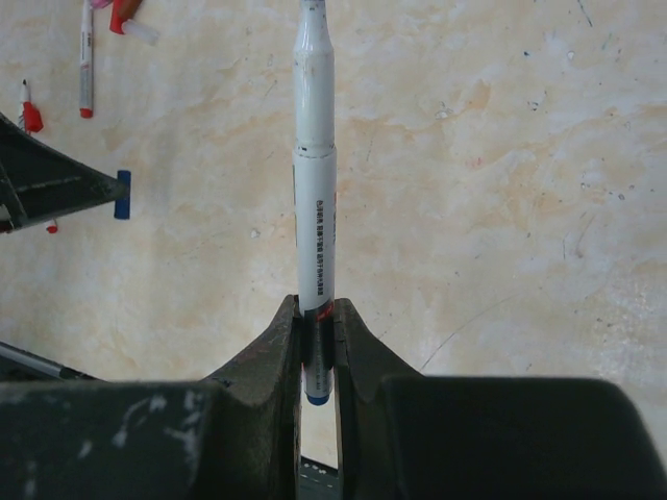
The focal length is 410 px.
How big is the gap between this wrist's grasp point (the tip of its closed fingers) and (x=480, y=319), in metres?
0.155

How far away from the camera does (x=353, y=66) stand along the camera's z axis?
310mm

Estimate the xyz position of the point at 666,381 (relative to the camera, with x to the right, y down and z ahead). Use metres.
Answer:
(0.186, 0.072, 0.225)

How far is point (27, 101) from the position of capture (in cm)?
46.3

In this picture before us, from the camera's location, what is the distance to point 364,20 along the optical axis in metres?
0.309

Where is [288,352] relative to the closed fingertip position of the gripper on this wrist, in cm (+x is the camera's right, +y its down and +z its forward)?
(-0.7, 0.4, -5.0)

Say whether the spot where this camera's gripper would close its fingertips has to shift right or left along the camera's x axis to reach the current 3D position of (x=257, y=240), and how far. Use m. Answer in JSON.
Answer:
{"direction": "left", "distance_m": 0.058}

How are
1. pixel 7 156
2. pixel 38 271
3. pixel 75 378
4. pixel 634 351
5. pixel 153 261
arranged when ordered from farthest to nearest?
pixel 38 271
pixel 75 378
pixel 153 261
pixel 7 156
pixel 634 351

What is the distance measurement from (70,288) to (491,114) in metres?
0.432

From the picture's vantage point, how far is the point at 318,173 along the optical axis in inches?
3.78

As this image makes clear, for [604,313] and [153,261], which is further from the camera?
[153,261]

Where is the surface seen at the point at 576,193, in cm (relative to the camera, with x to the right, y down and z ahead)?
(14.9, -3.7, 24.7)

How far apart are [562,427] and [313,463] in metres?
0.312

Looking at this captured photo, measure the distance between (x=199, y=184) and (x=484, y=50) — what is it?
25.1 centimetres

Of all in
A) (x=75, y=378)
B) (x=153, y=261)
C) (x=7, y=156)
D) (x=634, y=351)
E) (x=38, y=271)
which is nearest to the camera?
(x=634, y=351)

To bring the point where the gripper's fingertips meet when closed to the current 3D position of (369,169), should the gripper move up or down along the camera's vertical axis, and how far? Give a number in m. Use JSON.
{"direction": "up", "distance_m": 0.082}

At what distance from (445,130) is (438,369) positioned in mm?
163

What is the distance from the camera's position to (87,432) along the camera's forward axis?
32mm

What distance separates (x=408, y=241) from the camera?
0.942ft

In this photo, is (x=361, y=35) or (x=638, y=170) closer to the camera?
(x=638, y=170)

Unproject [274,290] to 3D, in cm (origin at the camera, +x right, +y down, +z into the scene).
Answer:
(-4.7, 2.9, 32.8)

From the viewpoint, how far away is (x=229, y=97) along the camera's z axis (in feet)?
1.166

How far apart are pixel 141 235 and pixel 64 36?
26.1 cm

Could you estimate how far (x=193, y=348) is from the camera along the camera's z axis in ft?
1.173

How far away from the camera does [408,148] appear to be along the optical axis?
29.0 centimetres

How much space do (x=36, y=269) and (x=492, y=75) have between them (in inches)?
19.30
